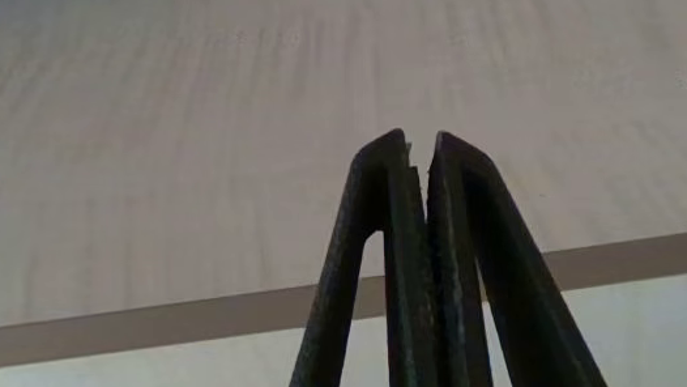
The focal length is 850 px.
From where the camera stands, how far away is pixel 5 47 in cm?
42.8

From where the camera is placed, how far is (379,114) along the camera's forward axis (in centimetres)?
34.4

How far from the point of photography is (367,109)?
34.9 cm

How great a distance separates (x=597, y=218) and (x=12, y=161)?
23.1cm

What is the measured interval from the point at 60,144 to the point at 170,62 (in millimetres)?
70

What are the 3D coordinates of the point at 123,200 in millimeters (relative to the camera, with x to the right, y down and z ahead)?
(-83, 3, 320)

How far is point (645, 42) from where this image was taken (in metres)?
0.36

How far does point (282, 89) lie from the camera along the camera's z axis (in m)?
0.37

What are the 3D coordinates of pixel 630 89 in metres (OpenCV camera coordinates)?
(0.114, -0.041, 0.338)

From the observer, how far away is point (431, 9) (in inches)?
16.15

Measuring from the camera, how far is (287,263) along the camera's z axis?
28.3cm

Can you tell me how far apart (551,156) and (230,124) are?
0.13 metres

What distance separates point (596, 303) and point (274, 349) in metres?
0.10

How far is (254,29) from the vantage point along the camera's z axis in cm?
41.4

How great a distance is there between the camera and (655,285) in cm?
26.6

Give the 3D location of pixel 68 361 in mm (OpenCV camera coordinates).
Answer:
(-87, 53, 267)

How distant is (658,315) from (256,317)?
129 mm
